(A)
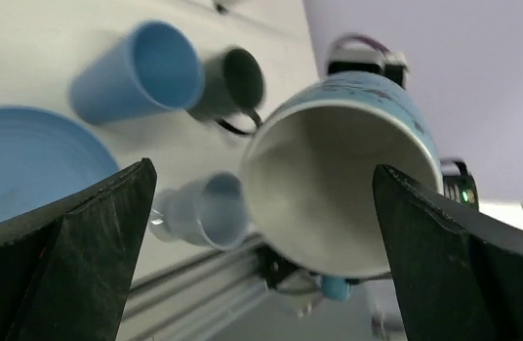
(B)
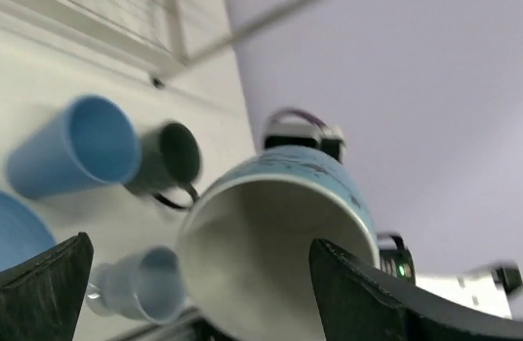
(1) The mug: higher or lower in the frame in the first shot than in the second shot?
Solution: higher
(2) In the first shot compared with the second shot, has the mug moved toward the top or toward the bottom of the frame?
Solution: toward the top
